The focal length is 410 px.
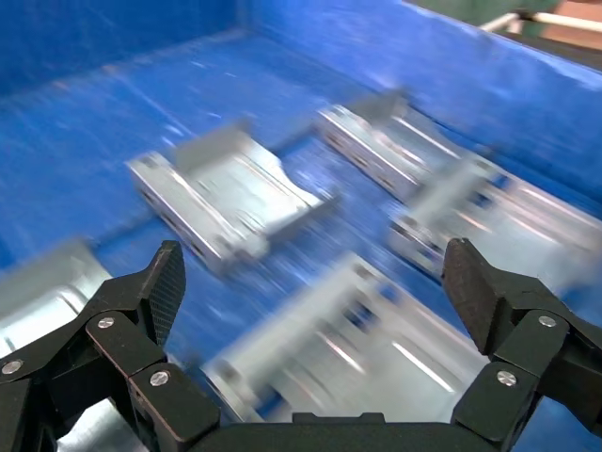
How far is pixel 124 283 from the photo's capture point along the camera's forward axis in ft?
0.405

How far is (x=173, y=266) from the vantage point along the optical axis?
0.144m

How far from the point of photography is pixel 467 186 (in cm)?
30.5

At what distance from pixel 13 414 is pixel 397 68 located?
0.420 meters

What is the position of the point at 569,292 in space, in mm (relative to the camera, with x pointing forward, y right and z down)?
(243, 158, 39)

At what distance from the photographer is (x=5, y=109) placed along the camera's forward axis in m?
0.379

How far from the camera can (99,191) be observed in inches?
12.02

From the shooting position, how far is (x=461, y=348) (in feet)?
0.696

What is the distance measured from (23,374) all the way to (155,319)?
0.039 m

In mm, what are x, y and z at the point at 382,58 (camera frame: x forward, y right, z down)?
(423, 83, -171)

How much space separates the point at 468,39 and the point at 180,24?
0.320m

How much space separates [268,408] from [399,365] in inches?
2.67

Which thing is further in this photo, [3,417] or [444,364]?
[444,364]

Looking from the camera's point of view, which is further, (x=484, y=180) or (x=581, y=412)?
(x=484, y=180)

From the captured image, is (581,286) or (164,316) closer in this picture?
(164,316)

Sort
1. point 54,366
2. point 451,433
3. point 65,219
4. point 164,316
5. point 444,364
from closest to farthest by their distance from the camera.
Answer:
1. point 451,433
2. point 54,366
3. point 164,316
4. point 444,364
5. point 65,219

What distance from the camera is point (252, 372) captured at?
7.58 inches

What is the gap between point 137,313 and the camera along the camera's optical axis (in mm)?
112

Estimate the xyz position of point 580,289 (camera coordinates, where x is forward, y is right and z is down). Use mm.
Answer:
(246, 166, 38)

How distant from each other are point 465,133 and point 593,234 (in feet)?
0.495

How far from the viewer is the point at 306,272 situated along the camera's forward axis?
253 mm

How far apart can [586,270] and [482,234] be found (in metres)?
0.063

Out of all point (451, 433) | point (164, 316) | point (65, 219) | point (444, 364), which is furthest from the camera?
point (65, 219)
